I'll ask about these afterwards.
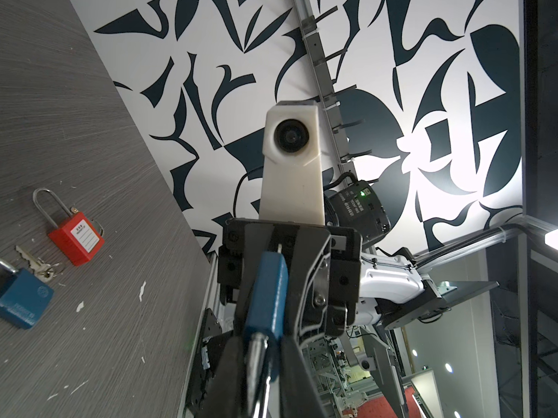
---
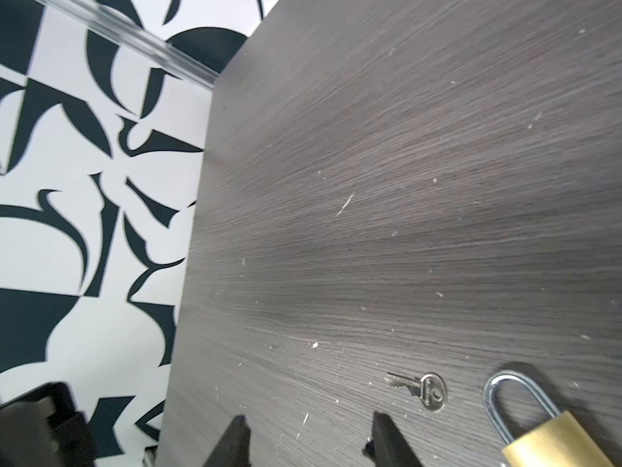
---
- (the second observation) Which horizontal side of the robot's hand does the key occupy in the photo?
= right
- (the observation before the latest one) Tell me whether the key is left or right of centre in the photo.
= left
